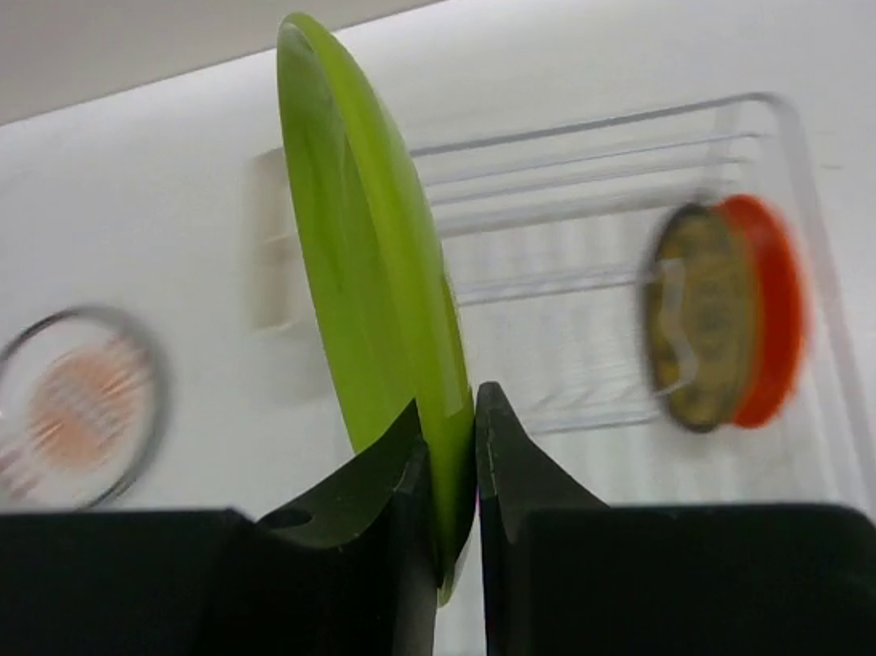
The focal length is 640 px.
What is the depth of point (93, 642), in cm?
3.0
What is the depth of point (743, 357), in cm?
35.5
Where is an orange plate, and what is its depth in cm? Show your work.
Location: (772, 381)
Opposite edges: (759, 201), (772, 417)
Size in the image = sqrt((772 - 759)**2 + (417 - 201)**2) = 216 px
Physical size ~ 12.5 cm
Depth = focal length * physical size / size in the image = 640 * 12.5 / 216 = 37.0 cm
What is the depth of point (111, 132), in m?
0.629
